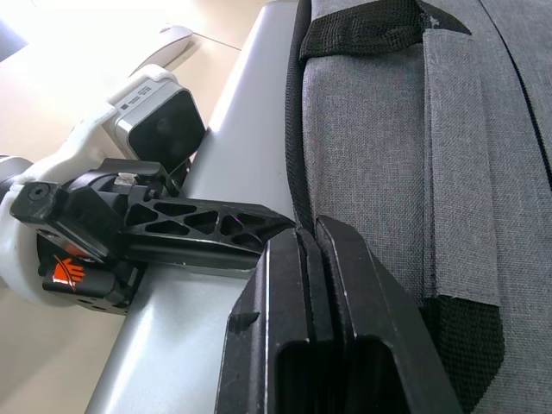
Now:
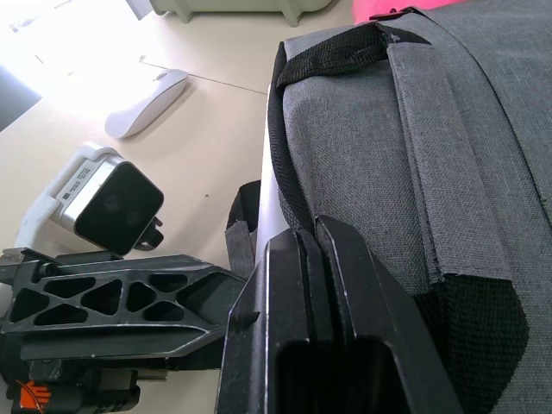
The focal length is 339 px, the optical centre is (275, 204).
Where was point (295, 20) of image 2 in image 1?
out of view
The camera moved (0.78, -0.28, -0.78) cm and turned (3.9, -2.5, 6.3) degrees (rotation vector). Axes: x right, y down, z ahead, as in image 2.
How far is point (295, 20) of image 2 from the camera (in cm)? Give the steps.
Match in image 1: out of view, so can't triangulate
Estimated depth ≈ 37.7 cm
